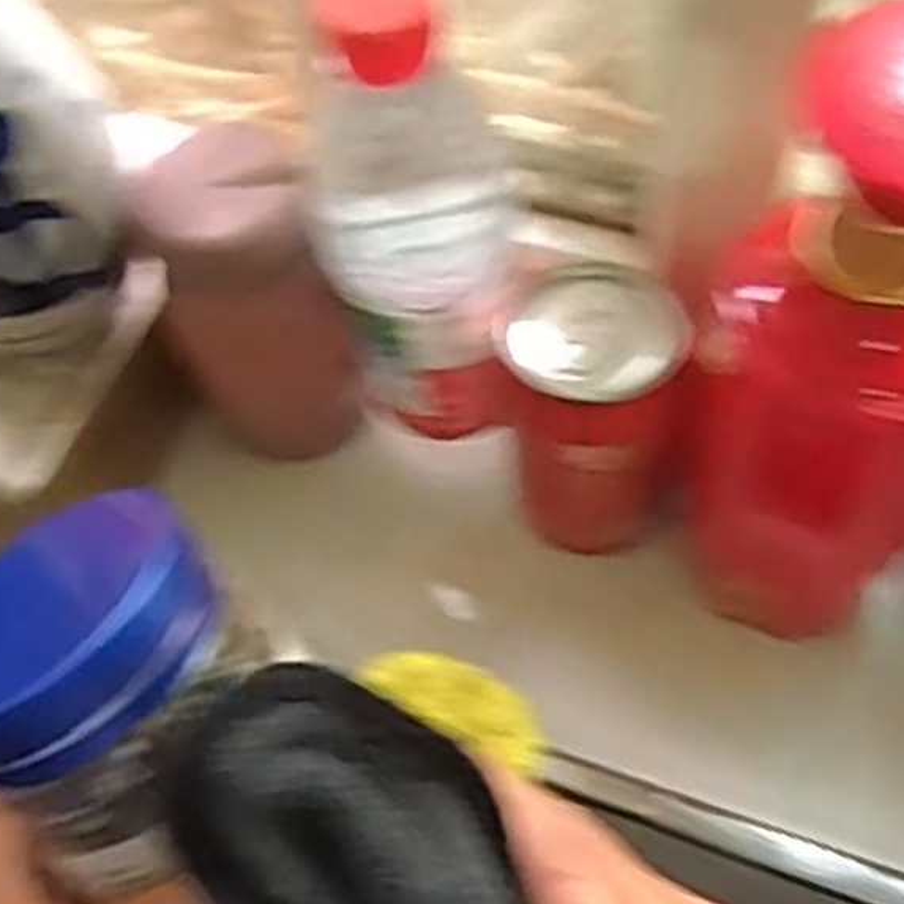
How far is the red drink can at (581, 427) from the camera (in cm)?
40.7
